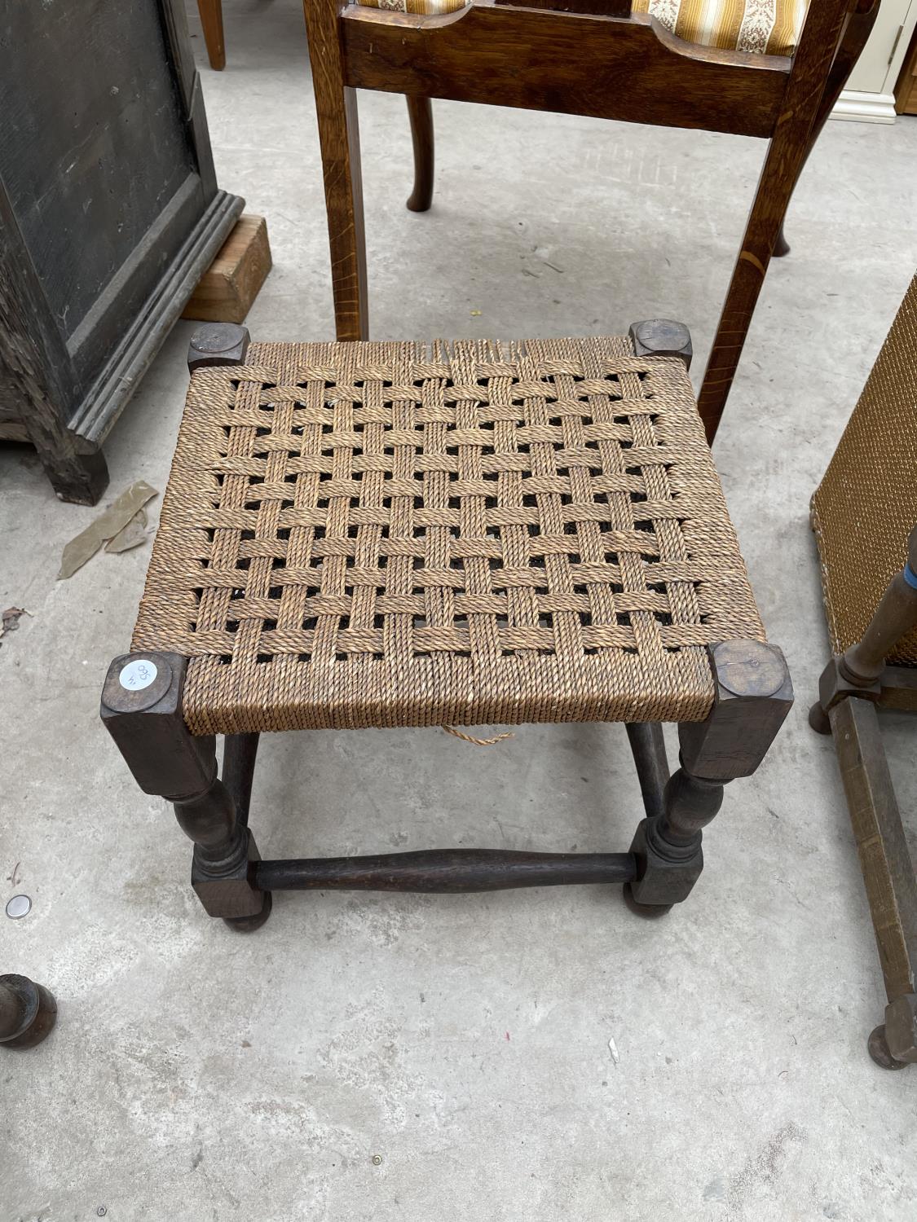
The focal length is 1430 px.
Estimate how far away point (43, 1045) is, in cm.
105.0
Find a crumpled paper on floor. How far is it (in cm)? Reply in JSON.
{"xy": [110, 529], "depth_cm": 138.8}
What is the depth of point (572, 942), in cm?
110.8
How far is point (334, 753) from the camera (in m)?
1.227
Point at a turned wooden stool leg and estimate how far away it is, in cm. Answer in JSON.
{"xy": [711, 767], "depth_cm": 95.1}
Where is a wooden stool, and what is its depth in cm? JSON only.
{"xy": [444, 591], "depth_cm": 94.8}
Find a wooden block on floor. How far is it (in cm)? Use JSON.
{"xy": [232, 275], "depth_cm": 157.8}
